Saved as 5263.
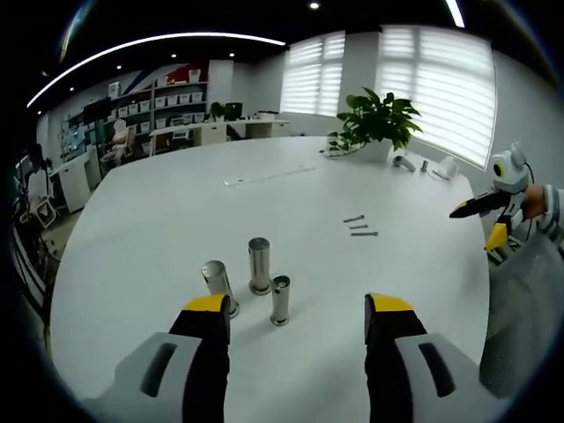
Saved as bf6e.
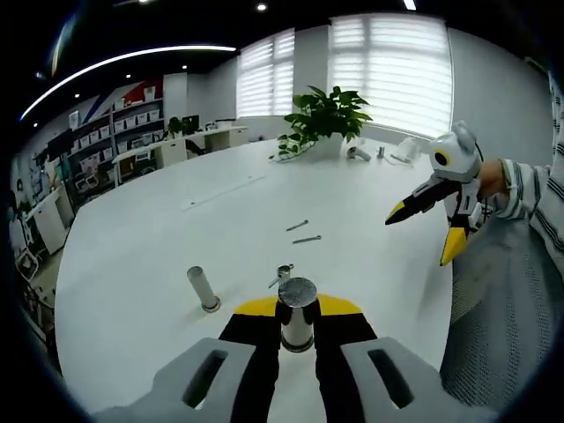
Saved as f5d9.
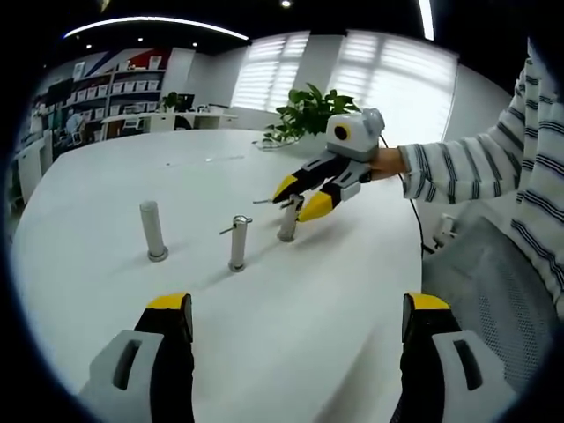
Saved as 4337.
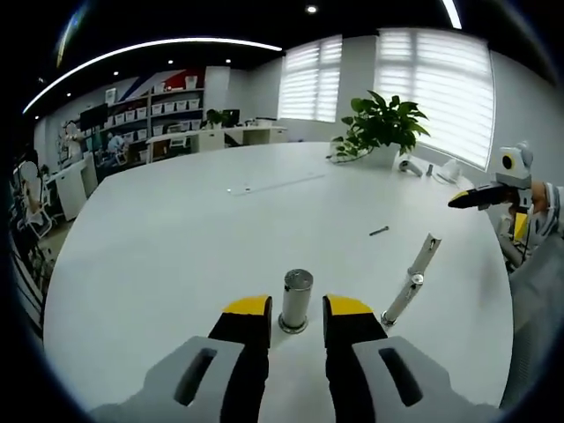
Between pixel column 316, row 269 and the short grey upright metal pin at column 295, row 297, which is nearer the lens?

short grey upright metal pin at column 295, row 297

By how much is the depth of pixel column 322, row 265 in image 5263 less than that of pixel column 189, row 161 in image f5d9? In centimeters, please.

20.2

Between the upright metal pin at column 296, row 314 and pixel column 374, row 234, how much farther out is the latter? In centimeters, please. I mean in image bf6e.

24.7

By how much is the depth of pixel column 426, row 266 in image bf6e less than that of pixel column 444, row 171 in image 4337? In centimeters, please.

71.6

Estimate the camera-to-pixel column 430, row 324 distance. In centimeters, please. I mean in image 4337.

13.5

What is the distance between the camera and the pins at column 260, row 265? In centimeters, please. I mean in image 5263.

16.8

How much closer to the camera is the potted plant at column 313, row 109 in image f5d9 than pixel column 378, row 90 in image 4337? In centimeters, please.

125.6

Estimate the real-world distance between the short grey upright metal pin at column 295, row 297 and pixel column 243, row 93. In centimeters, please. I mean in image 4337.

601.7

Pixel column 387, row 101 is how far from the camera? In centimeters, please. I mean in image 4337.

197.4

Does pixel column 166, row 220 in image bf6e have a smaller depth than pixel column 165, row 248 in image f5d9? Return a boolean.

false

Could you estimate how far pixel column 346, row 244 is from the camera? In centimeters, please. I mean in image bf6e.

31.4

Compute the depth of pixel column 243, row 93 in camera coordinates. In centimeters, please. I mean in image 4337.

460.8

